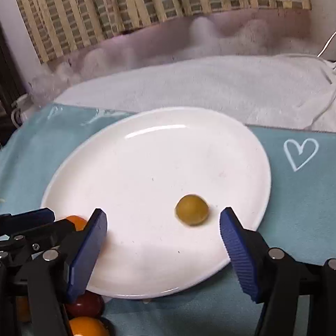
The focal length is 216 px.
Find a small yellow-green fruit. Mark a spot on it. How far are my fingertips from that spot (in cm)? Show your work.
Where the fingertips would meet: pixel (166, 217), depth ≈ 12.9 cm
Small yellow-green fruit: pixel (192, 209), depth ≈ 18.0 cm
Forward = object depth − fingertip depth = 18.0 − 12.9 = 5.1 cm
Right of the fingertips ≈ 2.2 cm
Down from the fingertips ≈ 0.8 cm
Total distance = √(forward² + right² + down²) = √(5.1² + 2.2² + 0.8²) = 5.6 cm
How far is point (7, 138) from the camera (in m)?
1.507
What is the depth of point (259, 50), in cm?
83.2
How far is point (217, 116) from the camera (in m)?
0.270
